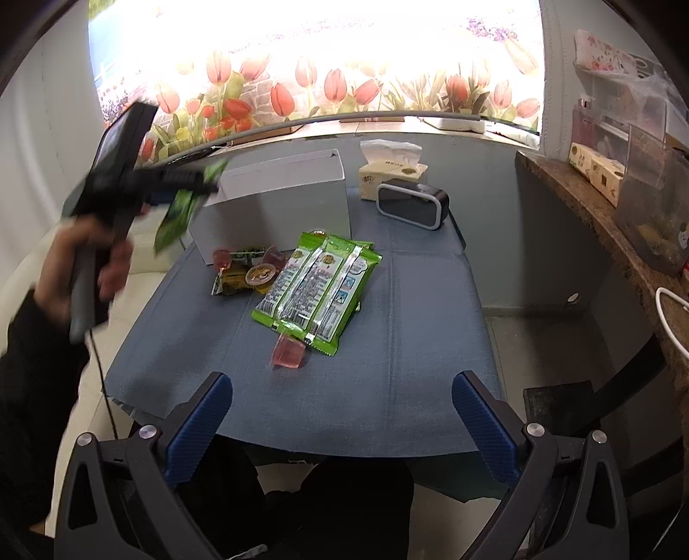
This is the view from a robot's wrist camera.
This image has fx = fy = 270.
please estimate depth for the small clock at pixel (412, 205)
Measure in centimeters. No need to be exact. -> 45
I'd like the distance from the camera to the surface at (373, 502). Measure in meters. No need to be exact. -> 0.27
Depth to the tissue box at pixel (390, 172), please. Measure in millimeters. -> 497
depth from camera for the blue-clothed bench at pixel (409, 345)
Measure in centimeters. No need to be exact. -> 30
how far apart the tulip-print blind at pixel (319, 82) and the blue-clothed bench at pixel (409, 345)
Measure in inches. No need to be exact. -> 26
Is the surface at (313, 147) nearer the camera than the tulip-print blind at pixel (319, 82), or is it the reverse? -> tulip-print blind at pixel (319, 82)
